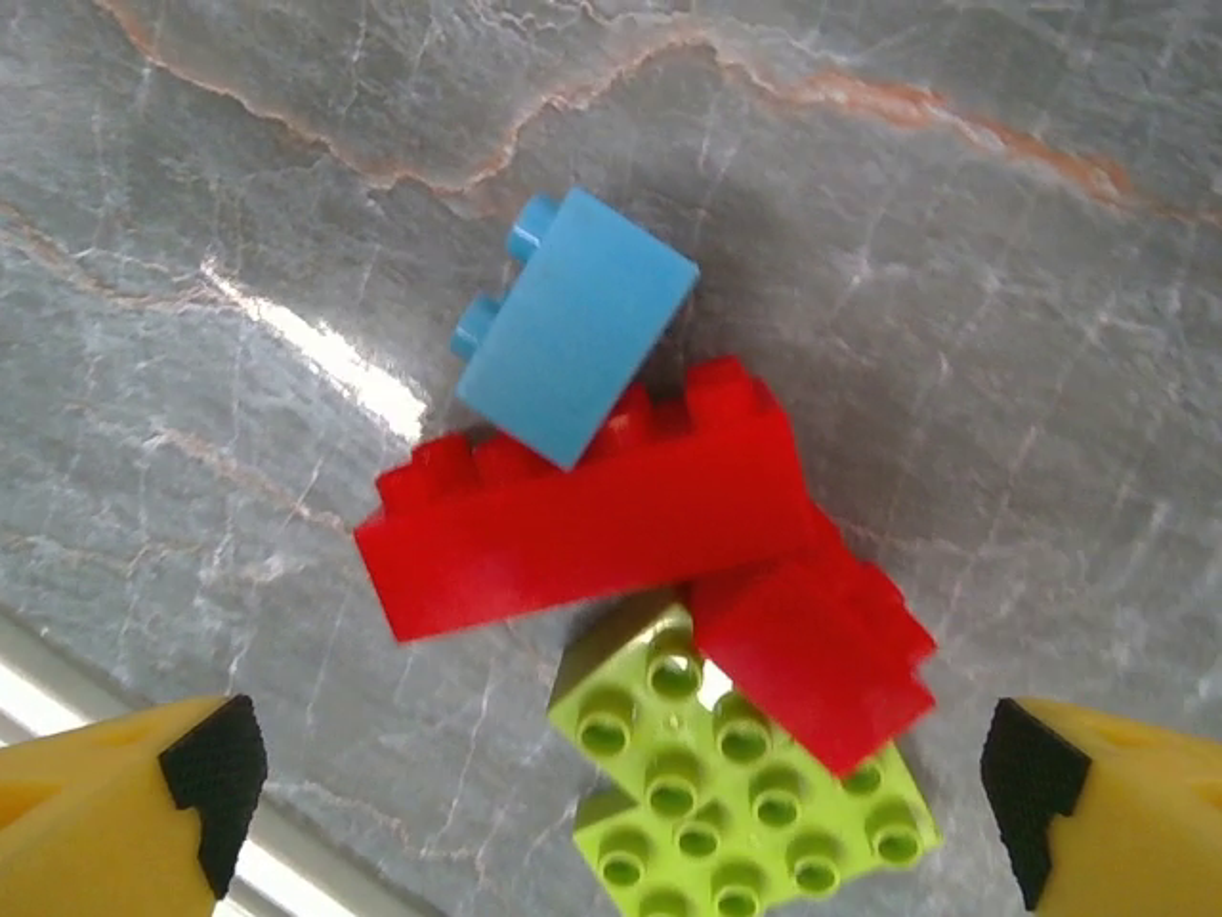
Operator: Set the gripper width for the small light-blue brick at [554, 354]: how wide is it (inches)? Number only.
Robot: 0.8
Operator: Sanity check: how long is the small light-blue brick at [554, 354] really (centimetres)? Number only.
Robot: 3.1
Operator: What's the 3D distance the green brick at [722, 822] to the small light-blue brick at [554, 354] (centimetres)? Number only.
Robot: 9.7
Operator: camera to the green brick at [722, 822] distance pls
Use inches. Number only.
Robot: 5.5
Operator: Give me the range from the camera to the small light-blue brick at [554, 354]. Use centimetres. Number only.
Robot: 9.8
